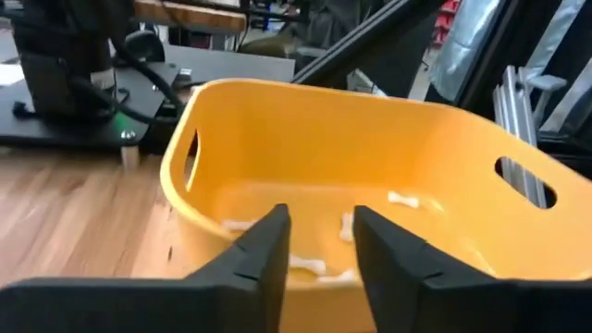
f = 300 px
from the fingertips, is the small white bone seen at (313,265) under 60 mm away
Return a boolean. False
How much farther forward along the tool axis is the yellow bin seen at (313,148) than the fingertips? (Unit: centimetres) Roughly 11.7 cm.
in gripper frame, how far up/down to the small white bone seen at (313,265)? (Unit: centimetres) Down by 5.9 cm.
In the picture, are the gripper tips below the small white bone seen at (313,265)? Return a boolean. False.
